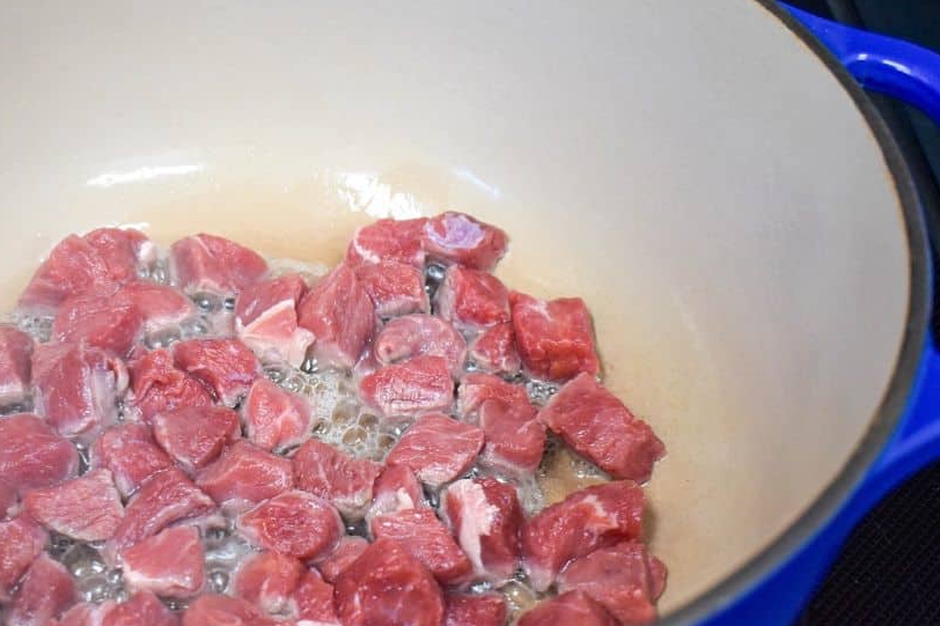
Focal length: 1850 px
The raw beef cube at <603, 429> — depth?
The raw beef cube at <603, 429> sits about 0.500 meters away.
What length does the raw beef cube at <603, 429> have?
Probably 0.033 meters.
